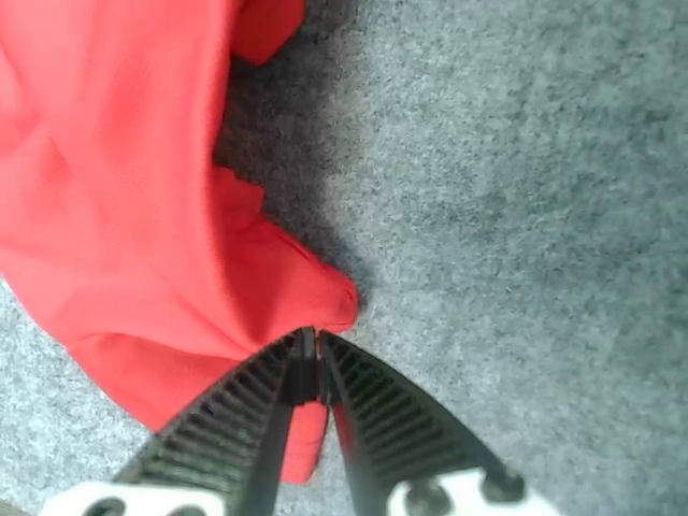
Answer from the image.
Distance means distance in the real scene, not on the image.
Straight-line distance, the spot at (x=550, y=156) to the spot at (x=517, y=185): 15 mm.
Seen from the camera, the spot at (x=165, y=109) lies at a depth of 132 mm.
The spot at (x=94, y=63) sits 137 mm from the camera.
